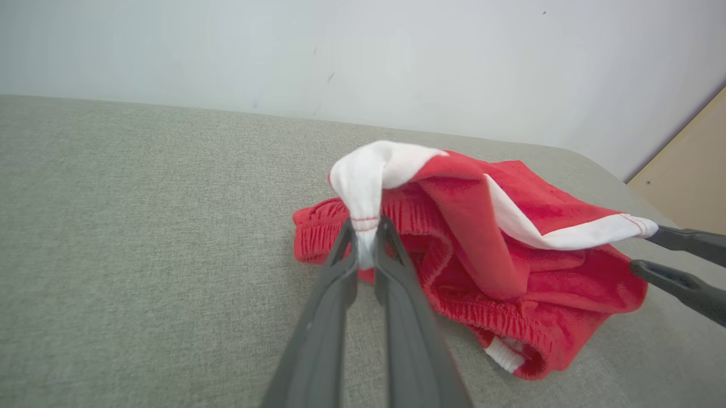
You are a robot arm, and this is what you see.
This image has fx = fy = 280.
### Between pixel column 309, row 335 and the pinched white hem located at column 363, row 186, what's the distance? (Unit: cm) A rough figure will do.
~4cm

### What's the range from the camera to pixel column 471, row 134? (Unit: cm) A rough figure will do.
I'd say 65cm.

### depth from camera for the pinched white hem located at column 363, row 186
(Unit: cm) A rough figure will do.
It's about 8cm away.

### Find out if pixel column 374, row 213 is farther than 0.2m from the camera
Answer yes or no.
No.

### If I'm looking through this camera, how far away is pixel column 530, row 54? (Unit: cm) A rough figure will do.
Looks like 55cm.

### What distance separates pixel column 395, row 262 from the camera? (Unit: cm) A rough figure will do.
About 8cm from the camera.

